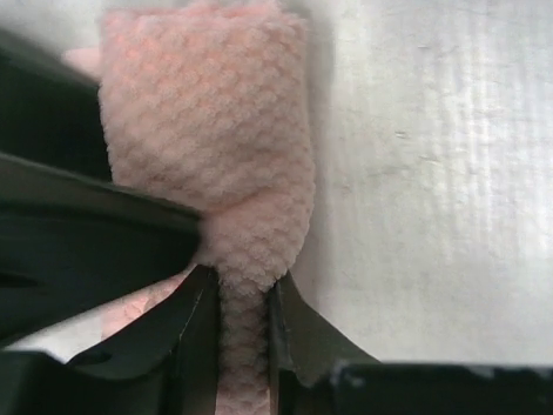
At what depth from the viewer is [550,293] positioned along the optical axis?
15.3 centimetres

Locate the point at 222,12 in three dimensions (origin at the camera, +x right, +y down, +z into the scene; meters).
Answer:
(-0.014, -0.051, 0.122)

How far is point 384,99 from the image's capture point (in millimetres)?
145

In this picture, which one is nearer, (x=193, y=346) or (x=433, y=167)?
(x=193, y=346)

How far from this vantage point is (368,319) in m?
0.167

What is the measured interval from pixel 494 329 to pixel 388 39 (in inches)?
4.07

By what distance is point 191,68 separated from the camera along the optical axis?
114 millimetres

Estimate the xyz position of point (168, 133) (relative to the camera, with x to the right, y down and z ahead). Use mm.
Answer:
(-28, -19, 119)

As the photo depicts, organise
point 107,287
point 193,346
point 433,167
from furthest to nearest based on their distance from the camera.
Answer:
point 433,167 → point 107,287 → point 193,346

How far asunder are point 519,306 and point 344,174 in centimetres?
7.4

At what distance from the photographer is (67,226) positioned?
0.093 m

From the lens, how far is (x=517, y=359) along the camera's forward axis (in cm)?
16.2

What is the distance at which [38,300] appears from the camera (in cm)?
10.1

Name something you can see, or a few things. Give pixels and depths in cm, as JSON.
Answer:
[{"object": "rolled pale pink towel", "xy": [210, 108], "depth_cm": 11.4}]

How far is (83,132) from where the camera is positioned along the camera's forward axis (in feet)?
0.469

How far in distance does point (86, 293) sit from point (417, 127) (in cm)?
10.7

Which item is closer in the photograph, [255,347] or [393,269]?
[255,347]

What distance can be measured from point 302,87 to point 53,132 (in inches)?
3.11
